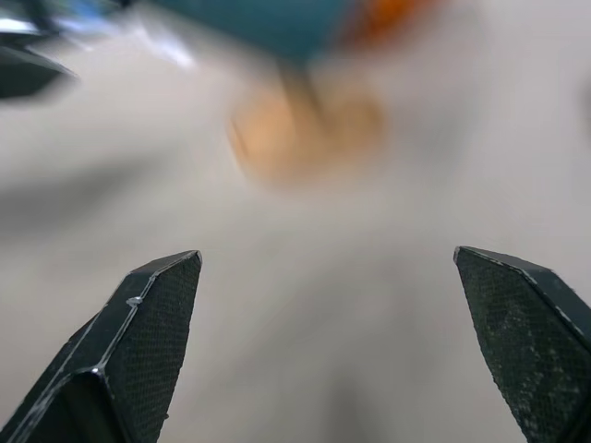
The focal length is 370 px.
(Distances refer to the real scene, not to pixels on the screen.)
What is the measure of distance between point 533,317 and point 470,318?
0.031m

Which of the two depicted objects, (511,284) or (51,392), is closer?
(51,392)

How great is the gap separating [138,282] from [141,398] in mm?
21

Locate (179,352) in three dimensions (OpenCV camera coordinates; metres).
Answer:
(-0.026, 0.031, 0.085)

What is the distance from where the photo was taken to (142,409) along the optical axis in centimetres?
6.6

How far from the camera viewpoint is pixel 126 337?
61mm

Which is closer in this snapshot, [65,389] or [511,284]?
[65,389]

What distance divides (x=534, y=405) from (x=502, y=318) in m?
0.017

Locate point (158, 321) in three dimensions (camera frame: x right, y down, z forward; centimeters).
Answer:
(-2.7, 2.0, 7.3)

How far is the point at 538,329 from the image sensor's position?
6.7 cm

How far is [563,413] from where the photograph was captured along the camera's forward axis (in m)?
0.062

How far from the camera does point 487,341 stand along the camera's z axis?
8.6 centimetres

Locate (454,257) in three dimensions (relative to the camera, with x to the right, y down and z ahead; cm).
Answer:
(4.7, 1.0, 10.4)

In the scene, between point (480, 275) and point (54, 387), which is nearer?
point (54, 387)

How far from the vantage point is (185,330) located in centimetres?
8.9

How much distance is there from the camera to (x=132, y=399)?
0.207ft

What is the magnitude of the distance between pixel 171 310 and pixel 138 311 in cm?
1.5

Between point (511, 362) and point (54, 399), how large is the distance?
3.31 inches

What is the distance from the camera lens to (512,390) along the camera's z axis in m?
0.075

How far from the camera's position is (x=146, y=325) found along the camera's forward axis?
6.8 cm
